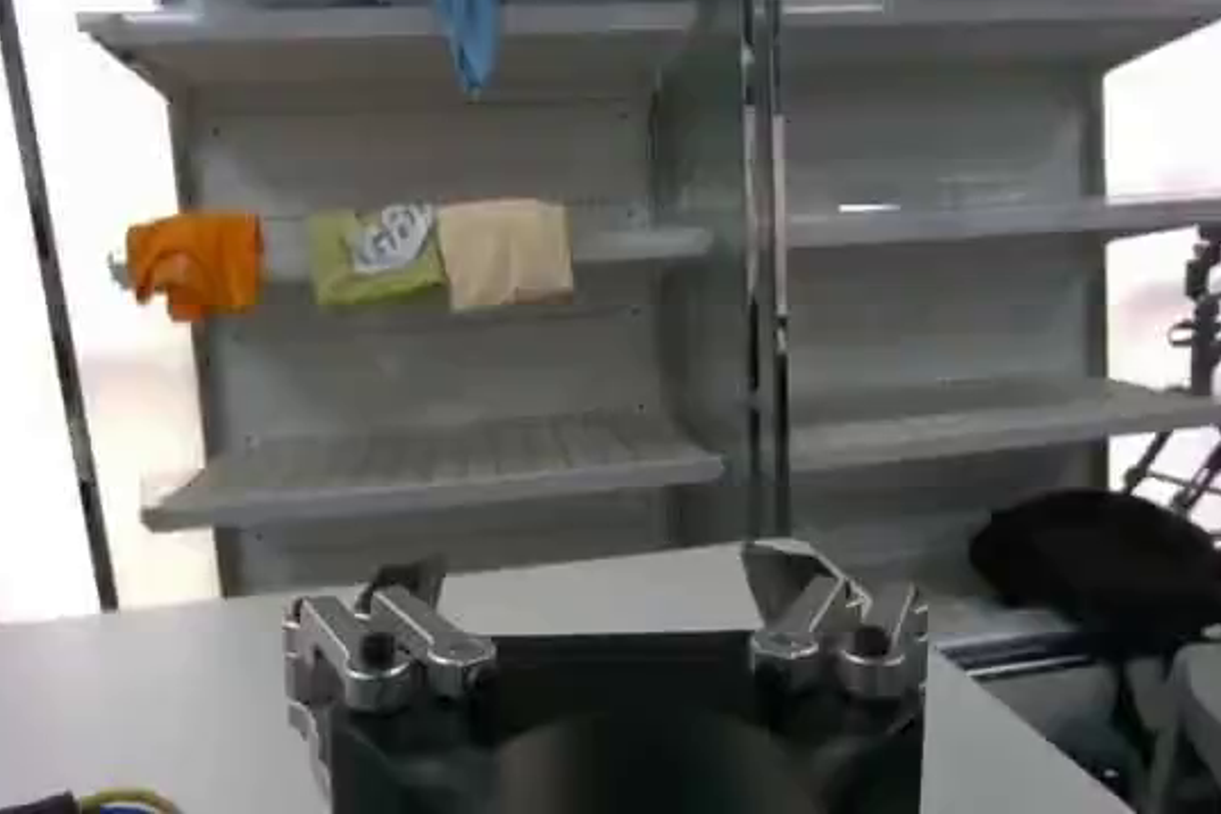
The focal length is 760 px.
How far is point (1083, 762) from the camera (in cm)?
127.5
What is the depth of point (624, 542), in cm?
158.4
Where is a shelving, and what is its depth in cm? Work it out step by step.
Position in the image: (283, 480)
Endpoints: (176, 490), (694, 445)
Size in pixels = sqrt((694 - 176)^2 + (490 - 445)^2) = 520 px
Physical size: about 87.2 cm
Distance from the camera = focal length * physical size / size in pixels = 760 * 87.2 / 520 = 127.4 cm
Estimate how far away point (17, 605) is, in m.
1.732
